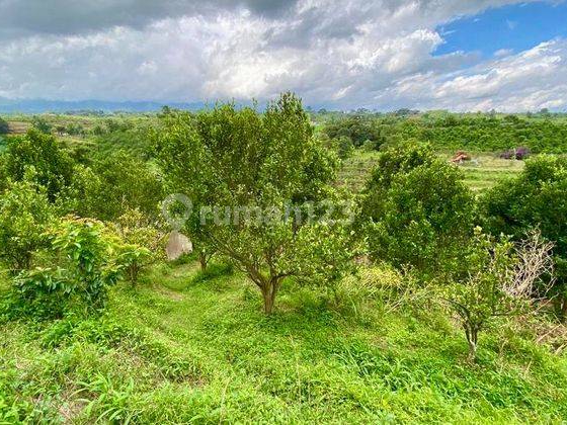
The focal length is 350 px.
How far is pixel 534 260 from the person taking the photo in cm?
1444

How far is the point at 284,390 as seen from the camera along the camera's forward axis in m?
7.83

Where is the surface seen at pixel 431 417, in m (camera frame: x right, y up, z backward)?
(2.73, -3.80, -6.72)

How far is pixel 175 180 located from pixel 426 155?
41.1 feet

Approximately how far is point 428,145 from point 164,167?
43.7ft

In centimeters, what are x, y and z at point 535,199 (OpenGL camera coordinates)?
(1143, 58, -1690)

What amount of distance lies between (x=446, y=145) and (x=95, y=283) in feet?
281

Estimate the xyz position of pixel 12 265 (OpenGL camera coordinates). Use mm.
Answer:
(-8678, -1699, -10575)

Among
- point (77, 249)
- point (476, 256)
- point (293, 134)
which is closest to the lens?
point (77, 249)

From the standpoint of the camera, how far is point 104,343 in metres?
7.49

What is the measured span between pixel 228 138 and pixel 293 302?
23.4 feet

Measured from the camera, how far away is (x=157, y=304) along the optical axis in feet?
48.9

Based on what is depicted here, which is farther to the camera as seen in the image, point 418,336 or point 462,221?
point 462,221

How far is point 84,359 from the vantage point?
6.05 meters

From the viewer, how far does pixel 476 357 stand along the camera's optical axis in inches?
413

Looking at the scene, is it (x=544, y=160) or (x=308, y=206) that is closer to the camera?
(x=308, y=206)

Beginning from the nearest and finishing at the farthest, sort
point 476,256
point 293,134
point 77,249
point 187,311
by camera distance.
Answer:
1. point 77,249
2. point 476,256
3. point 293,134
4. point 187,311

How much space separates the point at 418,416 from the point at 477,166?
68856mm

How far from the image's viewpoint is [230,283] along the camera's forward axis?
18.7 meters

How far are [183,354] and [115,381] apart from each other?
221 cm

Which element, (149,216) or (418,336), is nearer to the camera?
(418,336)

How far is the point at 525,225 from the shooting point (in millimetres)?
17236

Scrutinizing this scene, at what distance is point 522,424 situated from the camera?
292 inches
